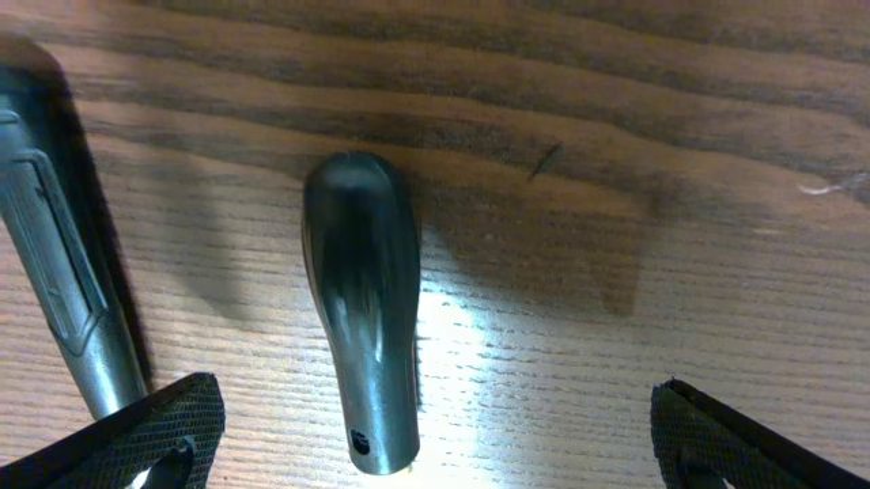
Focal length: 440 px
> gripper to the dark screwdriver handle: go left or go right?
left
> distance camera the dark screwdriver handle
Use m. No need to be exact.
0.09
